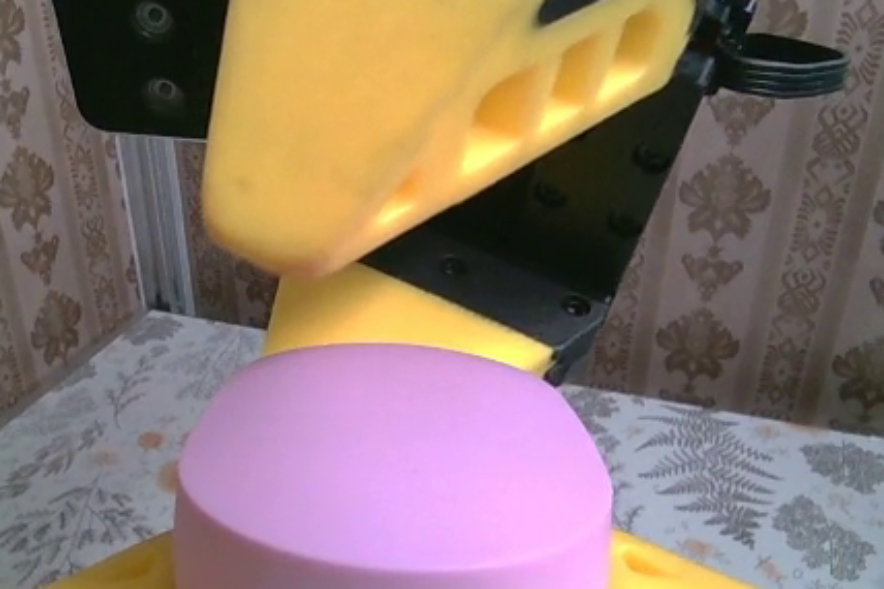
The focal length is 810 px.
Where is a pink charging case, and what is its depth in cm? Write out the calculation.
Pixel: (393, 511)
Endpoints: (176, 560), (608, 560)
Size in pixels = 608 − 176 = 432 px
Actual size ≈ 3.5 cm
Depth = focal length × actual size ÷ size in pixels = 810 × 3.5 ÷ 432 = 6.6 cm
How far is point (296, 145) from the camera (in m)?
0.080
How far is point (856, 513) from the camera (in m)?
0.540
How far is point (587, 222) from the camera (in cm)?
15.3
